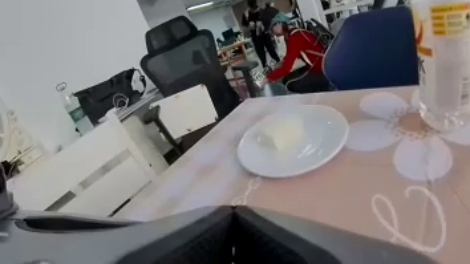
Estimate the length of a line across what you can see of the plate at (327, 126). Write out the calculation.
Physical size ~ 15.0 cm
Edges: (240, 162), (345, 121)
Apparent size = sqrt((345 - 240)**2 + (162 - 121)**2) = 113 px
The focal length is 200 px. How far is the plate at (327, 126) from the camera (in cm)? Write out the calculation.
Depth = focal length * physical size / apparent size = 200 * 15.0 / 113 = 26.5 cm
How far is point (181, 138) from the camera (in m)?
1.186
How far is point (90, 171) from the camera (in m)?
0.454
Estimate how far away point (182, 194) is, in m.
0.251
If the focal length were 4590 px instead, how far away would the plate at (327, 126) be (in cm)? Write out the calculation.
Depth = focal length * physical size / apparent size = 4590 * 15.0 / 113 = 609.3 cm
